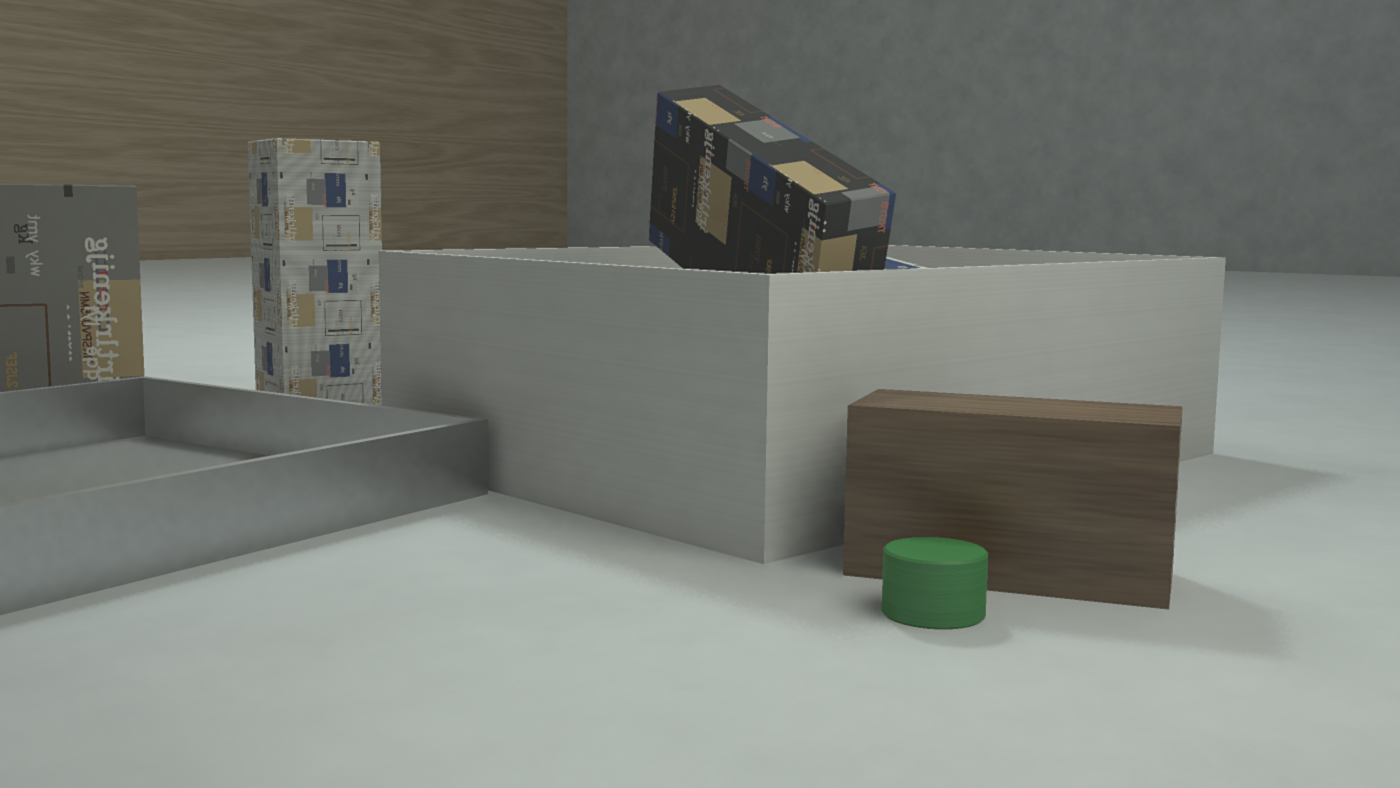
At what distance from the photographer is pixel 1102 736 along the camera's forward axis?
15.41 inches

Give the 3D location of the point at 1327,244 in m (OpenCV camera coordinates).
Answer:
(1.505, -0.358, 3.316)

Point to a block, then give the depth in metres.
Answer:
(1019, 489), 0.530 metres

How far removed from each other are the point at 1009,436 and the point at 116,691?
323mm

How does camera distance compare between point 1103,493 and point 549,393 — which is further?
point 549,393

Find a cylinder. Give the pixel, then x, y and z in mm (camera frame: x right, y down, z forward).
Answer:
(934, 583), at (82, 67, 486)

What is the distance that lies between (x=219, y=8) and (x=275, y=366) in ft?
9.108

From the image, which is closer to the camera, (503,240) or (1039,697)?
(1039,697)

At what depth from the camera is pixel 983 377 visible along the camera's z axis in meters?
0.670

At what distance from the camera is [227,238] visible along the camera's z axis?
11.423 ft

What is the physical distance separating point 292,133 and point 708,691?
3.460m

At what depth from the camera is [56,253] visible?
0.861 metres

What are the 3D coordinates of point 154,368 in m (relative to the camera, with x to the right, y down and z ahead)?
(-0.477, -0.022, 1.208)

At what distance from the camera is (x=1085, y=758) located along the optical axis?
376 millimetres

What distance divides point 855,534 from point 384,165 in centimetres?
354.7

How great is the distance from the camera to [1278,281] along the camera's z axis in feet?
9.688

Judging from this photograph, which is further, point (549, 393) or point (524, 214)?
point (524, 214)

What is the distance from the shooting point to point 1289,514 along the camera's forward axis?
682mm

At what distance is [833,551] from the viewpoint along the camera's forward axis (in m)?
0.597
